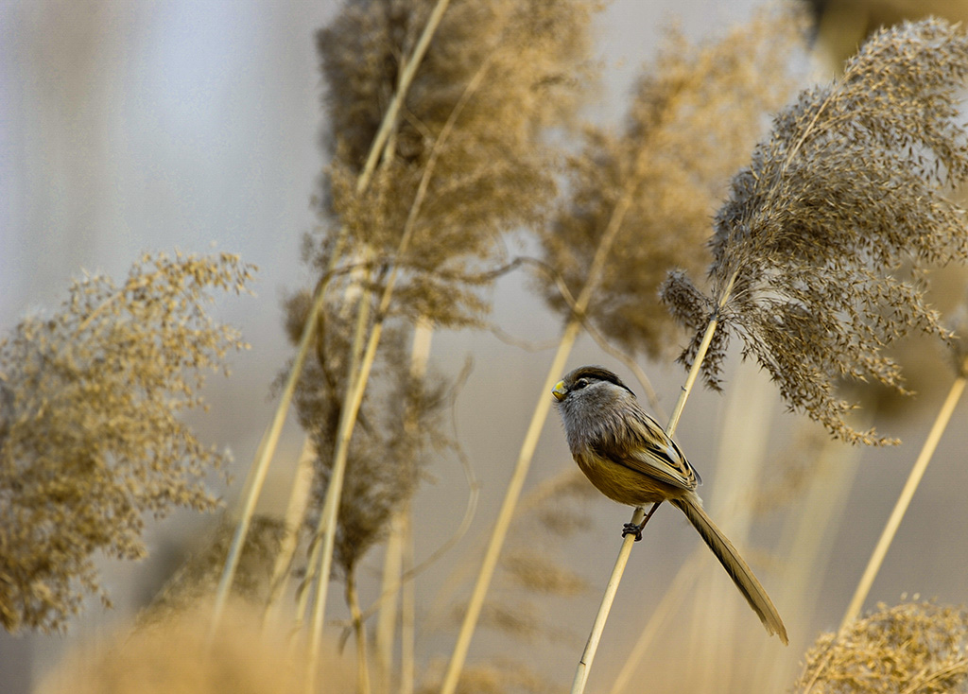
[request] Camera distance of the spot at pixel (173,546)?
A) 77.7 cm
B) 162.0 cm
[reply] A) 77.7 cm
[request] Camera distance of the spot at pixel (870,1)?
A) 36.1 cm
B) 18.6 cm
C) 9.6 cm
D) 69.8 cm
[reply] D) 69.8 cm
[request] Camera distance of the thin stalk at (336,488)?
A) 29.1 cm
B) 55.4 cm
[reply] B) 55.4 cm
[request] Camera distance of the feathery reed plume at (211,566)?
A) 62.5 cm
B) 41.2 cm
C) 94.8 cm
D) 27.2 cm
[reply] A) 62.5 cm
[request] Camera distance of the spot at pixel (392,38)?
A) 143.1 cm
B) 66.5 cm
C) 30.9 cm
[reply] B) 66.5 cm
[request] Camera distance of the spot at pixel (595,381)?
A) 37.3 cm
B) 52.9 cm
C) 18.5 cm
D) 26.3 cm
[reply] A) 37.3 cm
